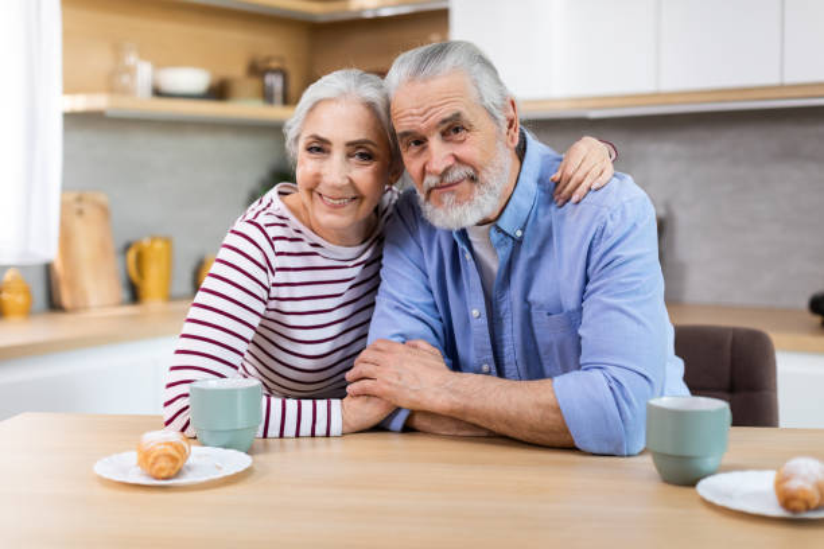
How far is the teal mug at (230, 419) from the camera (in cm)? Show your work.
Endpoints: (227, 377), (227, 449)
Actual span ≈ 9.9 cm
Span in the image = 449 - 377 = 72 px
Focal length ≈ 930 px
Depth = focal length × actual span / span in the image = 930 × 9.9 / 72 = 127.9 cm
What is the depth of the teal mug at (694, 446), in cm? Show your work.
Endpoints: (689, 395), (689, 486)
Actual span ≈ 11.1 cm
Span in the image = 486 - 395 = 91 px
Depth = focal length × actual span / span in the image = 930 × 11.1 / 91 = 113.4 cm
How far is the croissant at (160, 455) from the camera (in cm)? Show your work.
Endpoints: (136, 451), (190, 451)
Actual span ≈ 7.0 cm
Span in the image = 190 - 136 = 54 px
Depth = focal length × actual span / span in the image = 930 × 7.0 / 54 = 120.6 cm
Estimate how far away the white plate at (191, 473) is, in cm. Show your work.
Endpoints: (94, 472), (252, 460)
Actual span ≈ 21.1 cm
Span in the image = √((252 - 94)² + (472 - 460)²) = 158 px
Depth = focal length × actual span / span in the image = 930 × 21.1 / 158 = 124.2 cm
